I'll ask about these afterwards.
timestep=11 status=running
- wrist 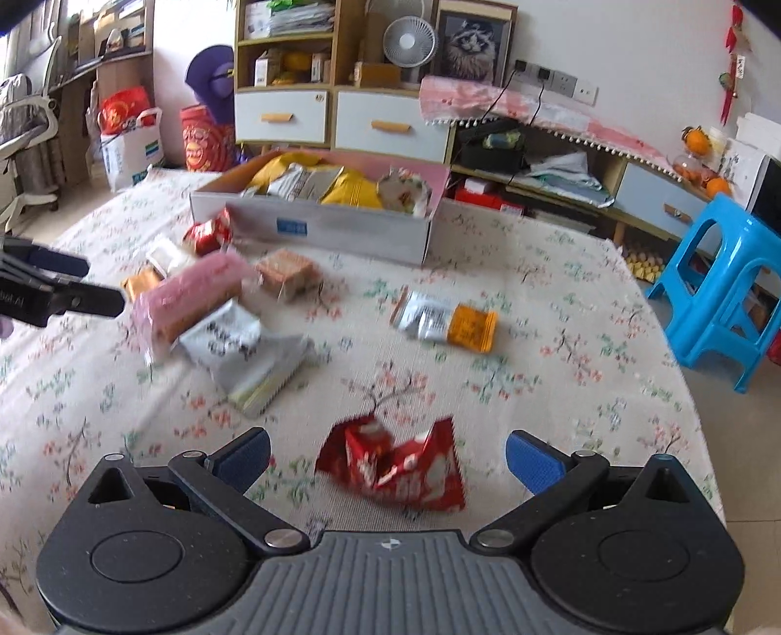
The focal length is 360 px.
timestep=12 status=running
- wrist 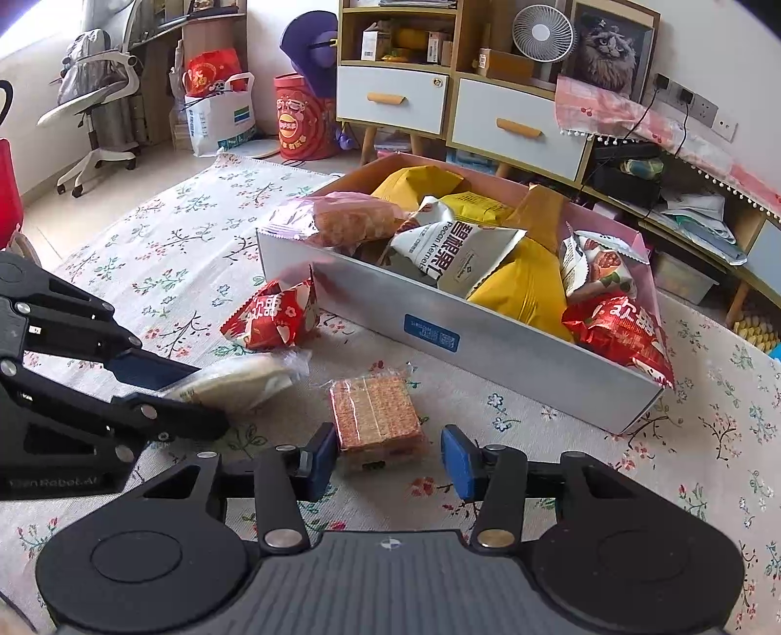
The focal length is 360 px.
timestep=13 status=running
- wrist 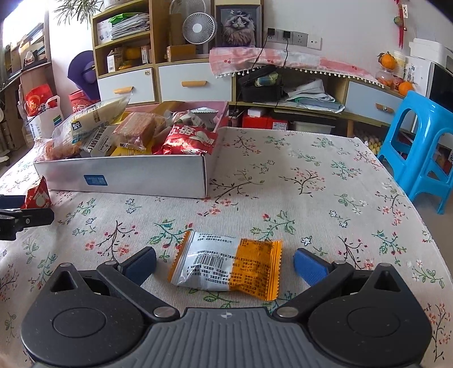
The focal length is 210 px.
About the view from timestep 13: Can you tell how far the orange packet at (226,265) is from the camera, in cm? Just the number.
13.3
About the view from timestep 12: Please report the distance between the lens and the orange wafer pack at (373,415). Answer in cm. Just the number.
14.0
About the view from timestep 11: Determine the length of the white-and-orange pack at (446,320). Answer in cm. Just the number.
7.6
